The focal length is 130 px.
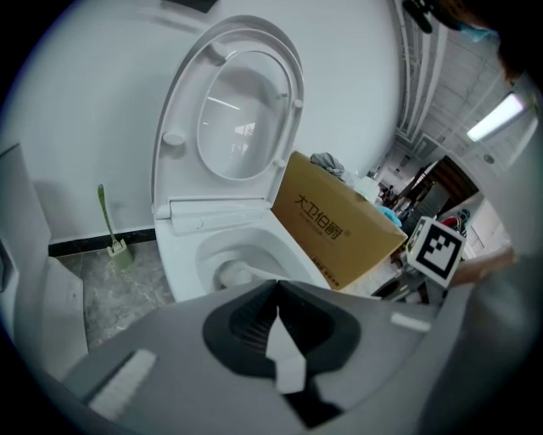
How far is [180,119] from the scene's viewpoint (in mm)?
171

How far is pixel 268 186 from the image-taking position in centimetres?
45.1

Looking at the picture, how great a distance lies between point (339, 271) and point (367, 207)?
1.263 feet

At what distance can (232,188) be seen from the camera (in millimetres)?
350

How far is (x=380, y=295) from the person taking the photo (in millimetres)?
171

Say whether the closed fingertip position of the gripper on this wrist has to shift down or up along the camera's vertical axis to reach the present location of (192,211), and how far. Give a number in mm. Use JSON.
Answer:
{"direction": "up", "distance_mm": 66}

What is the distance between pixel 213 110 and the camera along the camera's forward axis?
0.239 m

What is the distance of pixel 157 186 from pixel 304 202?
70.5cm

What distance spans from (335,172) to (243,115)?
542mm

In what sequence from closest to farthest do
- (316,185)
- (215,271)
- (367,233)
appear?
(215,271) → (367,233) → (316,185)

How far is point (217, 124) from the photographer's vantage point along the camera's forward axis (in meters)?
0.266

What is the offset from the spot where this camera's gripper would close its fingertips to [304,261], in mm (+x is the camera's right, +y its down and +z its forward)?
(82, 79, 257)

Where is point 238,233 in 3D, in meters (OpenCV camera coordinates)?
(-0.106, 0.049, 0.377)

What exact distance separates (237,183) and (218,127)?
157 mm

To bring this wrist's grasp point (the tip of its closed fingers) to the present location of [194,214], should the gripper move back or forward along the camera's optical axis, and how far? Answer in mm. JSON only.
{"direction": "forward", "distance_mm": 175}

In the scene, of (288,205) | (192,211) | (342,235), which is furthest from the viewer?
(288,205)

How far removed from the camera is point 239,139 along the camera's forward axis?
32.9 centimetres

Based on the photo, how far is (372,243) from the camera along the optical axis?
534 mm

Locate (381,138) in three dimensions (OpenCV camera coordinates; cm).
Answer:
(201.2, -146.8, 176.6)

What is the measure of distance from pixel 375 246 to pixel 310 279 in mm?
446

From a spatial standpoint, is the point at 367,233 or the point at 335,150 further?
the point at 335,150

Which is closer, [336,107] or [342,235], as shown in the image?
[342,235]

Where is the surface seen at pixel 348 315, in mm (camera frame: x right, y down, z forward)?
(35, 47, 47)

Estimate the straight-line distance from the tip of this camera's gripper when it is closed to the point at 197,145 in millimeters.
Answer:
274

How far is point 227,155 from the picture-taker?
33.4 cm

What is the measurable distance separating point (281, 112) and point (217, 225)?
37.5cm
